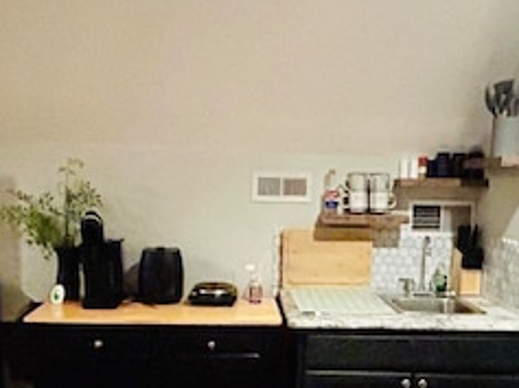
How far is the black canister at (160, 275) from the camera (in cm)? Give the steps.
Edge pixels: (160, 246), (160, 304)
True span ≈ 25.8 cm
Span in pixels = 304 − 246 = 58 px
Focal length ≈ 650 px
Distance from the camera = focal length × true span ÷ span in pixels = 650 × 25.8 ÷ 58 = 289.1 cm
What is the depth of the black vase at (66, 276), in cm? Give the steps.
Edge pixels: (68, 244), (68, 300)
True span ≈ 24.7 cm
Span in pixels = 300 − 244 = 56 px
Distance from the camera = focal length × true span ÷ span in pixels = 650 × 24.7 ÷ 56 = 286.7 cm
